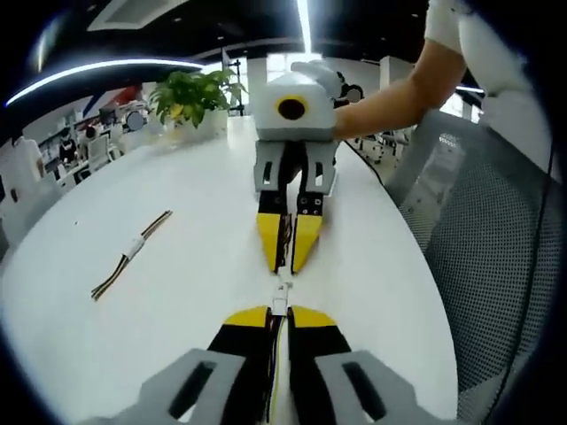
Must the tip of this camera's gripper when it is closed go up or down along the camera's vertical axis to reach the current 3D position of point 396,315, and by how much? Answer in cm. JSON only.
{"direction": "down", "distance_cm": 2.3}

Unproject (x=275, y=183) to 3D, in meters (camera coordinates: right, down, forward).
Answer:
(-0.006, -0.033, 0.169)

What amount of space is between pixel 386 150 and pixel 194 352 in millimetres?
4418

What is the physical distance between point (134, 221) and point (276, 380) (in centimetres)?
27.1

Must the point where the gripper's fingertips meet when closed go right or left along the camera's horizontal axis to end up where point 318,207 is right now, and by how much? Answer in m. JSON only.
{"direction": "right", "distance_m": 0.034}

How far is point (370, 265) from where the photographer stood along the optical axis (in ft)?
0.509

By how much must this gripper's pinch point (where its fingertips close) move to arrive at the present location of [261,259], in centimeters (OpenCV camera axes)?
(-1.5, -1.5, 4.1)

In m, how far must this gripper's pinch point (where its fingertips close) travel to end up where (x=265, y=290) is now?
0.018

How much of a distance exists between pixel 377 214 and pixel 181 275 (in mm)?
235

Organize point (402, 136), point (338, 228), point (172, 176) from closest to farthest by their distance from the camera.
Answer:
point (338, 228) → point (172, 176) → point (402, 136)

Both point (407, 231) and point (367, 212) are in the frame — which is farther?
point (367, 212)

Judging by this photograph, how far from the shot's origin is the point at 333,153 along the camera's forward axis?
0.172 m

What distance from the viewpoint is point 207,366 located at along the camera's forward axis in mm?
46

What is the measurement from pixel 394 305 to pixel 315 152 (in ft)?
0.512

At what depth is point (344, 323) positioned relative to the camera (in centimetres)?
11.3

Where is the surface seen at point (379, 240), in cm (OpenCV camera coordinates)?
(10.6, 2.2, 18.2)

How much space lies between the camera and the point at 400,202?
258mm

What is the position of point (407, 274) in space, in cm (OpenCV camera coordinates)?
(11.8, 5.1, 14.1)

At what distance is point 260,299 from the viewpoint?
0.132 meters

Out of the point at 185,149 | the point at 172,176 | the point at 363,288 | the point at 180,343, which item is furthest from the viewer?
the point at 185,149

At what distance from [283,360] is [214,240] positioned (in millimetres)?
134

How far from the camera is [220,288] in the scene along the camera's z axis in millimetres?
139

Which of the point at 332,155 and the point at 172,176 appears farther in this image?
the point at 172,176

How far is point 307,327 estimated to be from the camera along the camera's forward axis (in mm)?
79

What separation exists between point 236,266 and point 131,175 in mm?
493

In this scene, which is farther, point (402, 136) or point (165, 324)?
point (402, 136)

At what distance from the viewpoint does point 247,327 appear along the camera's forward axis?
0.077 m
